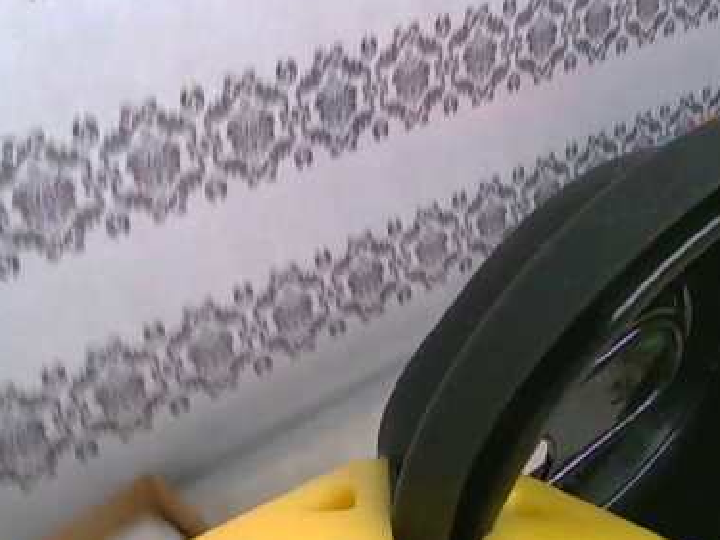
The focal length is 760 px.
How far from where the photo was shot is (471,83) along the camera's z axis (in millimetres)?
530

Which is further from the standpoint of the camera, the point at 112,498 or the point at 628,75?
the point at 628,75

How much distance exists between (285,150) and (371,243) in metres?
0.100

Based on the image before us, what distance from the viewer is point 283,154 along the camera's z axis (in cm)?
47.4

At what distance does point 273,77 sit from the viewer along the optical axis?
451 mm

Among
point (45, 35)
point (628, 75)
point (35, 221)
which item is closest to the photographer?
point (45, 35)

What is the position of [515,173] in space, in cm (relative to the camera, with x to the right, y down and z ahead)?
(12.3, -7.6, 58.8)

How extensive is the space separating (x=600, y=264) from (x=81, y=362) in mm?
433

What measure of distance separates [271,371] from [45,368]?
5.76 inches

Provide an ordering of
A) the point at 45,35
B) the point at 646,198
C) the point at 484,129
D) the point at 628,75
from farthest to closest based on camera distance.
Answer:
the point at 628,75 → the point at 484,129 → the point at 45,35 → the point at 646,198

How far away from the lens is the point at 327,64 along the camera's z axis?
466 mm

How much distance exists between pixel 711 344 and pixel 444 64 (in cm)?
41.8

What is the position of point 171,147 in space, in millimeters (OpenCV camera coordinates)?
(-106, -70, 436)

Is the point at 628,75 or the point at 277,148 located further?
the point at 628,75

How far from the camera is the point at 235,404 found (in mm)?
527

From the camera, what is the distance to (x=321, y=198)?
501mm

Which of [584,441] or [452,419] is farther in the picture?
[584,441]

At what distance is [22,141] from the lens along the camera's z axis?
1.292ft

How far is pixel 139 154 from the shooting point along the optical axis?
0.427 meters

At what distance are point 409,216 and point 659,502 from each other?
1.399ft

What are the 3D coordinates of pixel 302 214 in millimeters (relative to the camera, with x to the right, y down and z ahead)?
(-37, -37, 498)

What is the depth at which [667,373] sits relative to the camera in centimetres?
12.4

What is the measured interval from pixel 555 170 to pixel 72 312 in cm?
37.9
